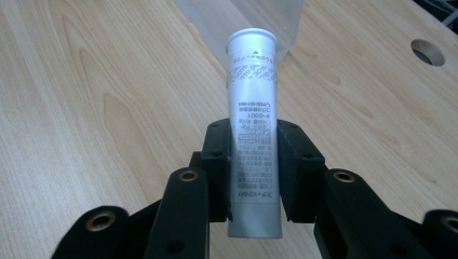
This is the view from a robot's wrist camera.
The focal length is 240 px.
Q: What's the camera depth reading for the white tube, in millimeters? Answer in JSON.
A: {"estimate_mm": 95}
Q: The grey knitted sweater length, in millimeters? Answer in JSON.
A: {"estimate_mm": null}
